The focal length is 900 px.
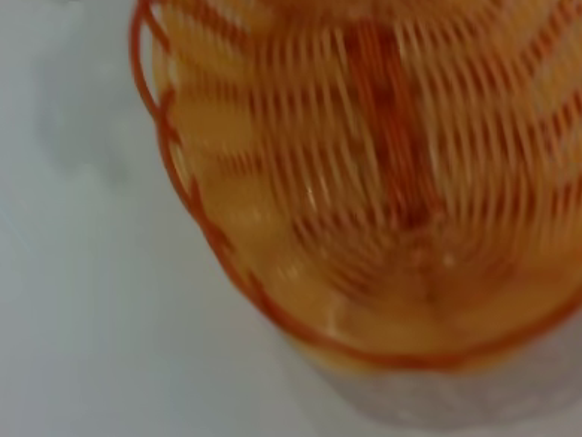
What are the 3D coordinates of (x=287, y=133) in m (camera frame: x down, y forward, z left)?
(-0.025, 0.269, 0.001)

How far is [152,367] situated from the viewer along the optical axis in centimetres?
26.5

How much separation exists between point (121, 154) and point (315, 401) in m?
0.110

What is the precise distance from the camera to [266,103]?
0.273 metres

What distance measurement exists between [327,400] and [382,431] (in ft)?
0.059

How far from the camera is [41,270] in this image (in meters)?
0.283

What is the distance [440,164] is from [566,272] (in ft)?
0.156

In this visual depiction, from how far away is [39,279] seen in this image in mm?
282

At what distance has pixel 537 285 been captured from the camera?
0.243 m

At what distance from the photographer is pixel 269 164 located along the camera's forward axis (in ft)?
0.862

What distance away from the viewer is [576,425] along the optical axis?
25.0cm

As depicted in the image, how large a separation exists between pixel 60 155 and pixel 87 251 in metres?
0.040

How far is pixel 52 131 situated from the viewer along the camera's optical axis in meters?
0.312

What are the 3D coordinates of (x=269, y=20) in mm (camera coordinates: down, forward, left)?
(-62, 286, 7)

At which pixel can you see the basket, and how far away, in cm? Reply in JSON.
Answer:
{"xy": [275, 85], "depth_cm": 27.6}
